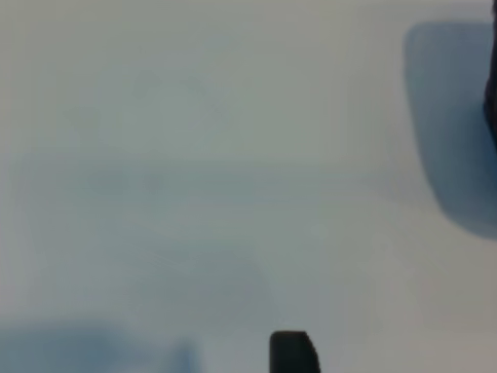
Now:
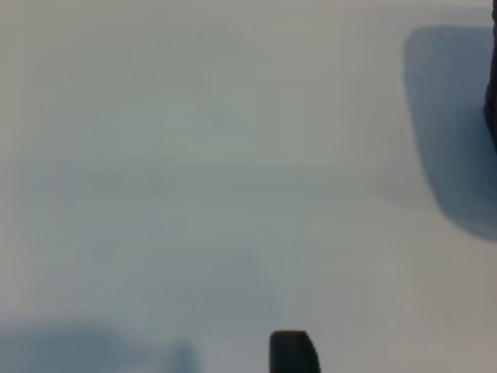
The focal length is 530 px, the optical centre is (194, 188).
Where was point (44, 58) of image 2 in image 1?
[43, 39]
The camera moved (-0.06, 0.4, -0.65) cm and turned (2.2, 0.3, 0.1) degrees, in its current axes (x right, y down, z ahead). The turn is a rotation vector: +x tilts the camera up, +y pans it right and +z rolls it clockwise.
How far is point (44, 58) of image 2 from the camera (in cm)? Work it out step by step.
In image 1: (43, 39)
Lens distortion: small
With the camera's turn undone = (43, 39) rotated by (-2.2, -0.3, -0.1) degrees = (41, 61)
Disparity in x = 41 - 44 = -3 px, too small to triangulate
Depth ≈ 40.3 cm
